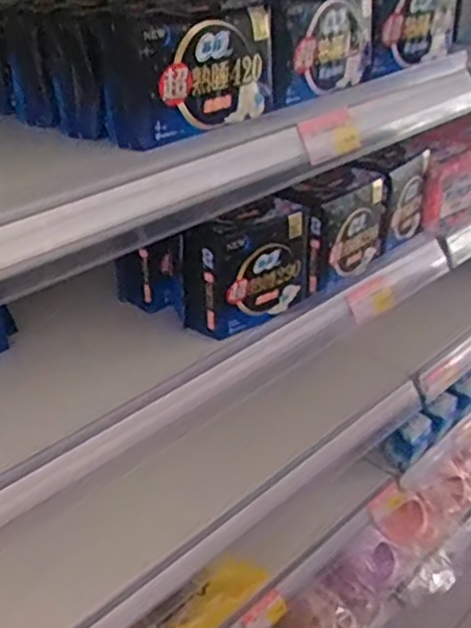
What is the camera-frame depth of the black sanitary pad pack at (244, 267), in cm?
65.8
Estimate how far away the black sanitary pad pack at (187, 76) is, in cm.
53.8
